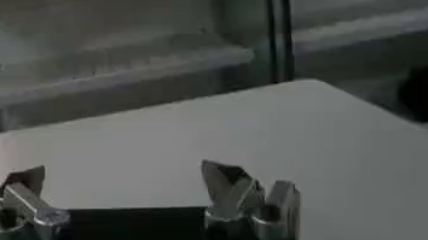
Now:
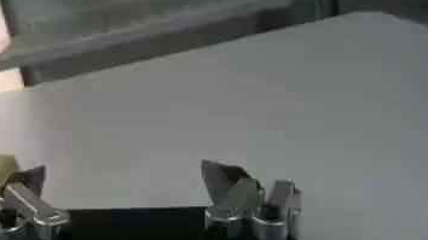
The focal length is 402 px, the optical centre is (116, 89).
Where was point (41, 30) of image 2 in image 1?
[12, 73]
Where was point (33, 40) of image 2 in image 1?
[3, 82]
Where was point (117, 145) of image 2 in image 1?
[80, 198]
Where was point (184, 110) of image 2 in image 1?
[144, 165]
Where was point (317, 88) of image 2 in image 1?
[265, 150]
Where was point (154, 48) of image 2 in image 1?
[122, 96]
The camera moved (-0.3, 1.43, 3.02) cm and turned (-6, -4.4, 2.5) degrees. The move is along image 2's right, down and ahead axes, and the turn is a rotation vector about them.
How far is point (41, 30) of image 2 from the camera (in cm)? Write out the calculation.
Same point in image 1: (12, 73)
Lens distortion: small
Corrected for the turn = (12, 73) rotated by (6, 4.4, -2.5) degrees = (42, 35)
Shift in y = 35 − 30 = 5 px, too small to triangulate
Depth ≈ 141.6 cm
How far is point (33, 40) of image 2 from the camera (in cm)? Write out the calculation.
Same point in image 1: (3, 82)
Lens distortion: small
Corrected for the turn = (3, 82) rotated by (6, 4.4, -2.5) degrees = (34, 44)
Shift in y = 44 − 40 = 4 px, too small to triangulate
Depth ≈ 132.0 cm
